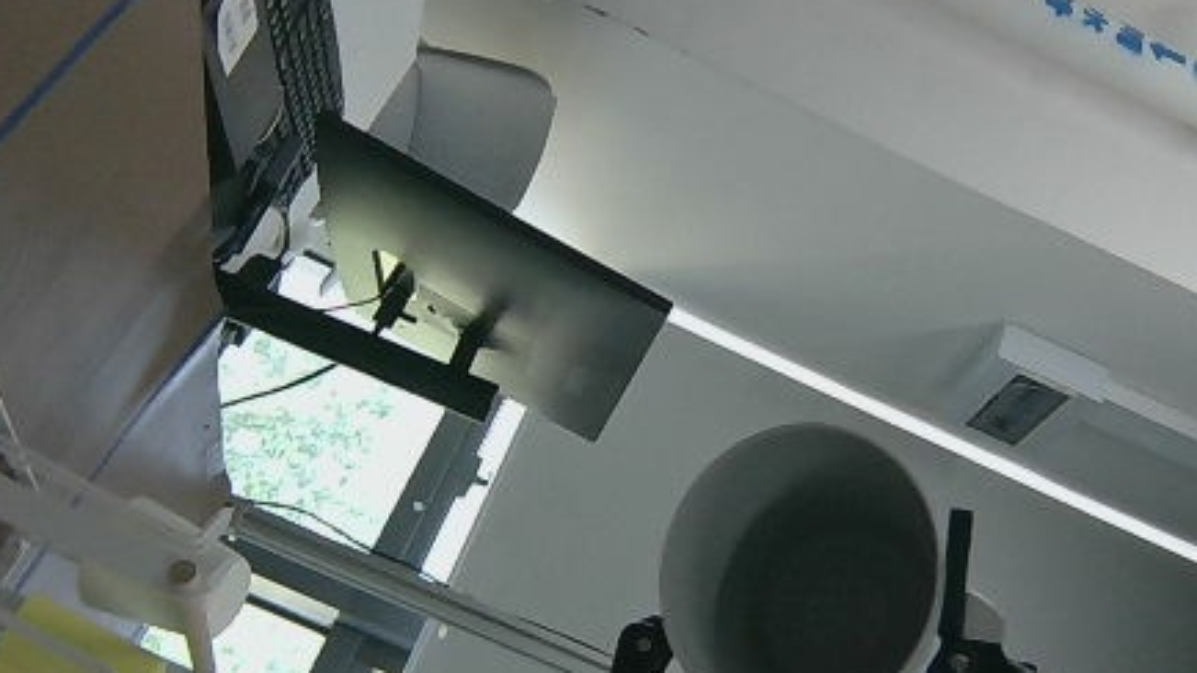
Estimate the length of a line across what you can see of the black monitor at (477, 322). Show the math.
Actual size ≈ 31.2 cm
Edges: (330, 241), (617, 400)
Size in pixels = √((617 − 330)² + (400 − 241)²) = 328 px
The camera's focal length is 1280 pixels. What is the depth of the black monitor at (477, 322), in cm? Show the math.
Depth = focal length × actual size ÷ size in pixels = 1280 × 31.2 ÷ 328 = 121.8 cm
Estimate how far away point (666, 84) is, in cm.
243.6
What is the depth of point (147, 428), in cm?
103.2
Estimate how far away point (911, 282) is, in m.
2.656
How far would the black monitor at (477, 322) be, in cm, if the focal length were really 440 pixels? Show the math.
Depth = focal length × actual size ÷ size in pixels = 440 × 31.2 ÷ 328 = 41.9 cm
